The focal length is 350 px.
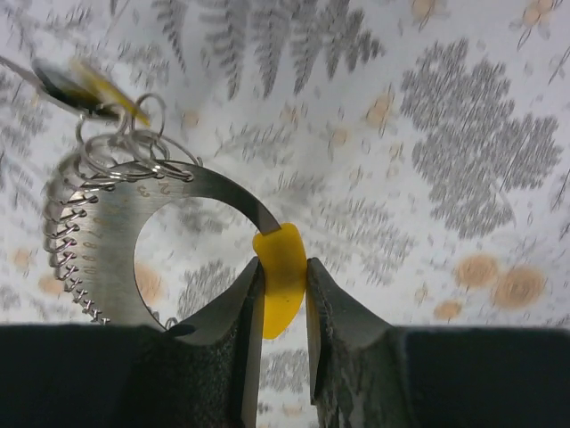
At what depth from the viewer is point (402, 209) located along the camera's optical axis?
0.23 metres

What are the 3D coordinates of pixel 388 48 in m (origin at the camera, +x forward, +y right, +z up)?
(0.189, 0.055, 0.093)

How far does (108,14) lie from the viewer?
17.8 cm

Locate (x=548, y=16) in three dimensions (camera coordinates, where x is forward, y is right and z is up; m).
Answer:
(0.185, 0.139, 0.108)

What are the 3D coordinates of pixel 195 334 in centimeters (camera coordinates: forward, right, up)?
(6.7, -1.8, -2.3)

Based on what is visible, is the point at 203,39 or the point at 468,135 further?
the point at 468,135

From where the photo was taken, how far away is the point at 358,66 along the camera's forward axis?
193 mm

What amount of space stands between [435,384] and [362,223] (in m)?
0.20

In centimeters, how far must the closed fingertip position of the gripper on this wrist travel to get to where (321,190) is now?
8.6

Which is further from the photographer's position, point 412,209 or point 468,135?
point 412,209

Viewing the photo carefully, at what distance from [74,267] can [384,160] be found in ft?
0.57

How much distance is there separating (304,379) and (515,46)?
0.28 m

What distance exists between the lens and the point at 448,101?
202 mm

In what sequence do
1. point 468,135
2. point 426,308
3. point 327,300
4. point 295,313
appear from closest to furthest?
point 327,300 → point 295,313 → point 468,135 → point 426,308

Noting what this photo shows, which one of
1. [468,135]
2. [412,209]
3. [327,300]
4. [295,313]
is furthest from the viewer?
[412,209]

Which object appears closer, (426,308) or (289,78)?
(289,78)

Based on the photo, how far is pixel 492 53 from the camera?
7.56 inches

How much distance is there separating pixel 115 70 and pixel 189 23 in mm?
49

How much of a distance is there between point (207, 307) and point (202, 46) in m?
0.15

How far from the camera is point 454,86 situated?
0.653ft

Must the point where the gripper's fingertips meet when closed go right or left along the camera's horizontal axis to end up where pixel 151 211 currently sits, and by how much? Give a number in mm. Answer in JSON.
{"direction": "left", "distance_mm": 46}

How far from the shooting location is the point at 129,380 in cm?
4.3

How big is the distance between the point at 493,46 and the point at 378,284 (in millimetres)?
166

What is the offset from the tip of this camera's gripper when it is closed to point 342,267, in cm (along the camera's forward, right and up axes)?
(10.0, 3.9, -1.6)

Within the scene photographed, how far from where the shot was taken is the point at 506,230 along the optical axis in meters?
0.24

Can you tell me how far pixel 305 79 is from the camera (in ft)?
0.64

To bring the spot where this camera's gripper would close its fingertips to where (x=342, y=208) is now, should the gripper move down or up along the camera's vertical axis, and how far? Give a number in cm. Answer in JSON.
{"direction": "up", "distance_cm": 2.5}
